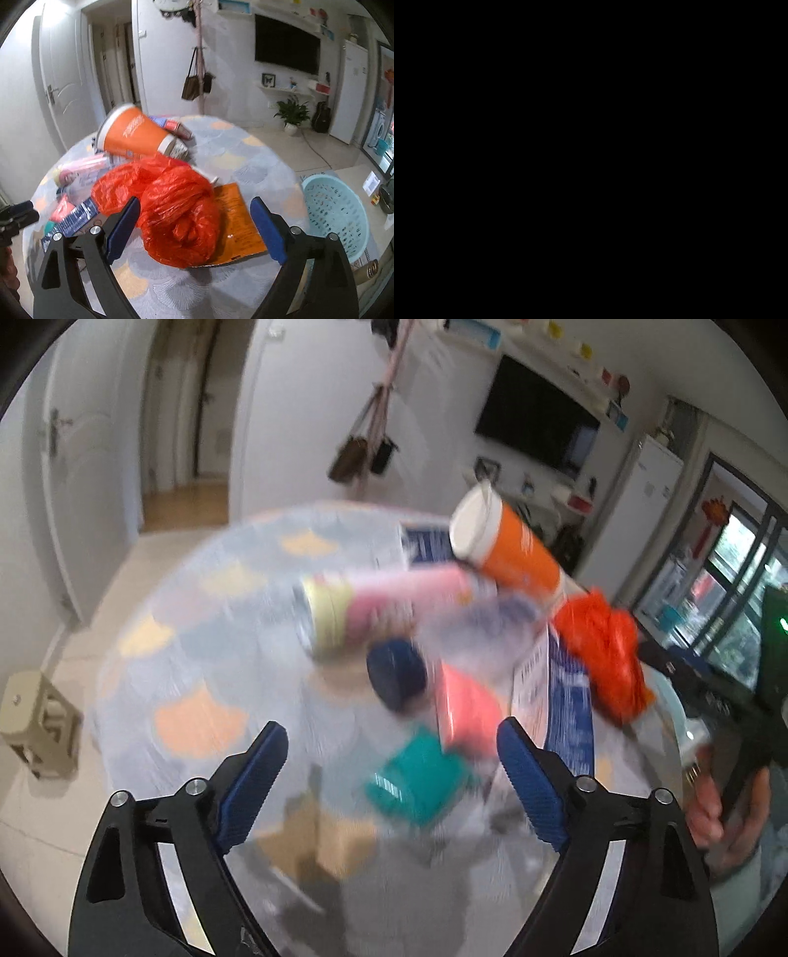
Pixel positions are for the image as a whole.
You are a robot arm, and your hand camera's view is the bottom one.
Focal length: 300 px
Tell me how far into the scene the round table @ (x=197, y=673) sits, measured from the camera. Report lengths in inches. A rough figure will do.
7

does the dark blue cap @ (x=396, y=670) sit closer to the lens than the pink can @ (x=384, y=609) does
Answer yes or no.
Yes.

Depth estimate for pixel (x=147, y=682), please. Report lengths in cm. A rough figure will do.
15

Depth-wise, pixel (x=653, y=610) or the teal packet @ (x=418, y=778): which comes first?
teal packet @ (x=418, y=778)

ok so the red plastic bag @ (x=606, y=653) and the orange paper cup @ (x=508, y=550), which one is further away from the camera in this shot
orange paper cup

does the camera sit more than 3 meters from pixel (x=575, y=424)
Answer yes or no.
No.

